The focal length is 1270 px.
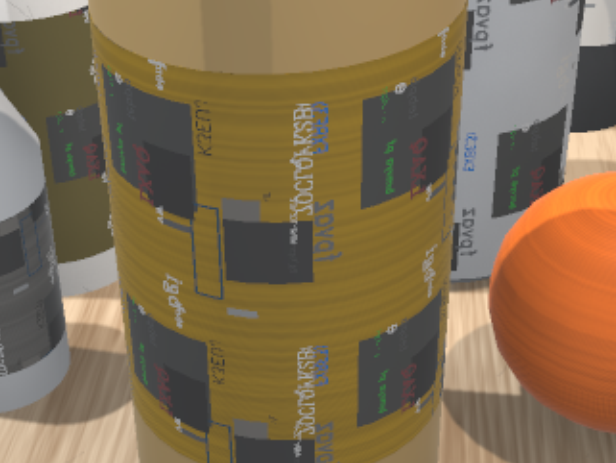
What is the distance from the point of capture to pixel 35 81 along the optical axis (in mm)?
410

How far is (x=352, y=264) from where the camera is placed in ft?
0.961

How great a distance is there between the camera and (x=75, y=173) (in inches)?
17.07

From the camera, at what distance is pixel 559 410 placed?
383 millimetres

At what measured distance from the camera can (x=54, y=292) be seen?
40.4 centimetres

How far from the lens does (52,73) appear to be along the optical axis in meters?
0.411

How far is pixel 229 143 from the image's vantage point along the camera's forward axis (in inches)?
10.73

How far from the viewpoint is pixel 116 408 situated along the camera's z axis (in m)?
0.408
